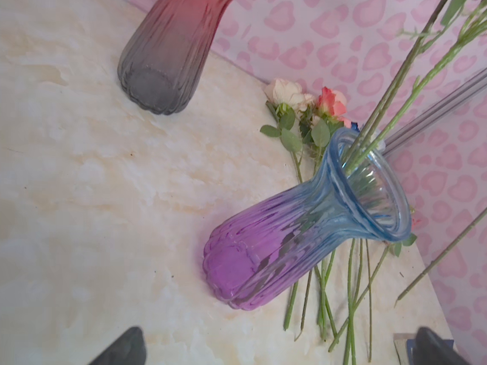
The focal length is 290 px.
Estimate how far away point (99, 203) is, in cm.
30.6
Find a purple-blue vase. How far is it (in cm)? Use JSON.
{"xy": [268, 245], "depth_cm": 28.3}
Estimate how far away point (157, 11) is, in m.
0.332
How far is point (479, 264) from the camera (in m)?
0.716
